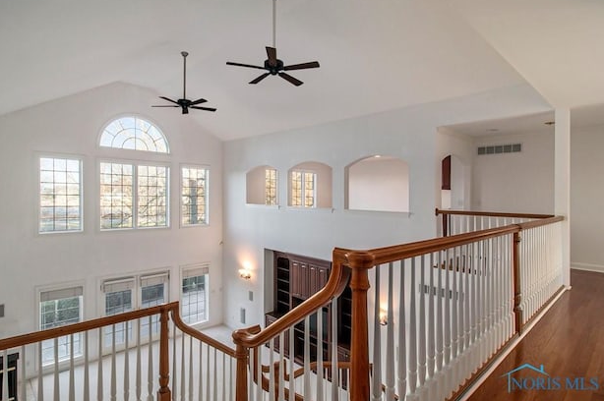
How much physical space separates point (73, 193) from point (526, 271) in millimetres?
8592

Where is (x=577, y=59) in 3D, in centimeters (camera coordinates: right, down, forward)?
(243, -124, 288)

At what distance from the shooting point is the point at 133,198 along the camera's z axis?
27.0 feet

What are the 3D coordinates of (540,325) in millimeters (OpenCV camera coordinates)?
(2248, 1184, 3069)

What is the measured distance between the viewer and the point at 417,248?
1.51 m

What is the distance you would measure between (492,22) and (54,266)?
870 cm

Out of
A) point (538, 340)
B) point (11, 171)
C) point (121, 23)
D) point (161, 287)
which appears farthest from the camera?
point (161, 287)

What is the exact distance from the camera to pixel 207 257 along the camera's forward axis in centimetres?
958

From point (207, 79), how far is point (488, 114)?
5.36 metres

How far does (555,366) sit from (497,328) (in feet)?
1.57

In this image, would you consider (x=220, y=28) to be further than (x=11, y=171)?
No

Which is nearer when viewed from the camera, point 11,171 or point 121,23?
point 121,23

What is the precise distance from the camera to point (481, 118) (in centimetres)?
520

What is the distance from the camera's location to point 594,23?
225 centimetres

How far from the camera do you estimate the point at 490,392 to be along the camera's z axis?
2.01 m

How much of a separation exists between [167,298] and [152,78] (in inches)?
223

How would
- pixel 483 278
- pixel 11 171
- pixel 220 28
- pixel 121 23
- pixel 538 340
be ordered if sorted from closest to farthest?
pixel 483 278 → pixel 538 340 → pixel 121 23 → pixel 220 28 → pixel 11 171

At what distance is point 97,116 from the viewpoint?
297 inches

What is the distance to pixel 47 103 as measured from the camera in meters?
6.87

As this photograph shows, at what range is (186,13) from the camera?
401 centimetres

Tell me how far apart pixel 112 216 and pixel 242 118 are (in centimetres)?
404

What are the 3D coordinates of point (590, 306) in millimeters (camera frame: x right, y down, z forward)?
(3305, 1212, 3738)

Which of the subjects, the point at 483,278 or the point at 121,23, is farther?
the point at 121,23
